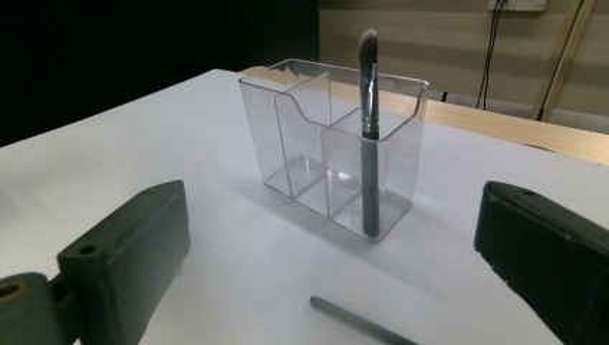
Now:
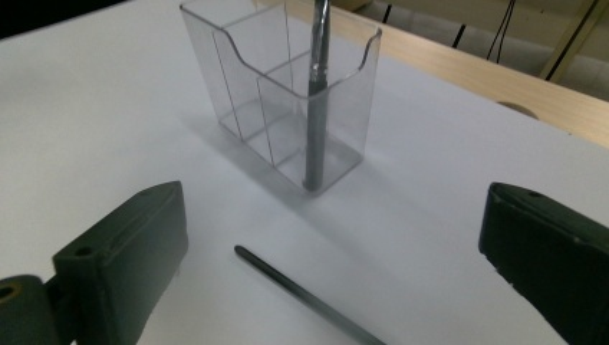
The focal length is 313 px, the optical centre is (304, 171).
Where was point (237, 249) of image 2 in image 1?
[313, 300]
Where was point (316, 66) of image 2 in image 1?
[368, 119]
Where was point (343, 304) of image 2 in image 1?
out of view
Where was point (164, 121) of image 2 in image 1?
[210, 187]
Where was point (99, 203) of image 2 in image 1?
hidden
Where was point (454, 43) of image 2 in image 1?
hidden
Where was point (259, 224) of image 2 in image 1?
[327, 274]
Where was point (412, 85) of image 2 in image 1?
[437, 136]
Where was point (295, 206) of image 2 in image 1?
[358, 253]
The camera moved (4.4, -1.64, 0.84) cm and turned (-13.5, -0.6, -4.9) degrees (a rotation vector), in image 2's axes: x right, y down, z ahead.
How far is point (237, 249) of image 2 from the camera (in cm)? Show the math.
Match in image 1: (313, 300)
Lens distortion: small
Without the rotation = (313, 300) rotated by (13.5, 0.6, 4.9) degrees = (308, 221)
Disparity in x = 308 − 237 = 71 px
Pixels from centre = 308 − 304 = 4 px
Depth = (focal length × move right − pixels from centre × move ahead) / disparity = (313 × 4.4 − 4 × 0.84) / 71 = (1377.2 − 3.36) / 71 = 1373.84 / 71 = 19.3 cm
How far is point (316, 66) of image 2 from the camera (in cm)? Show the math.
Match in image 1: (368, 119)
Lens distortion: small
Without the rotation = (368, 119) rotated by (13.5, 0.6, 4.9) degrees = (384, 45)
Disparity in x = 384 − 316 = 68 px
Pixels from centre = 384 − 304 = 80 px
Depth = (focal length × move right − pixels from centre × move ahead) / disparity = (313 × 4.4 − 80 × 0.84) / 68 = (1377.2 − 67.2) / 68 = 1310 / 68 = 19.3 cm
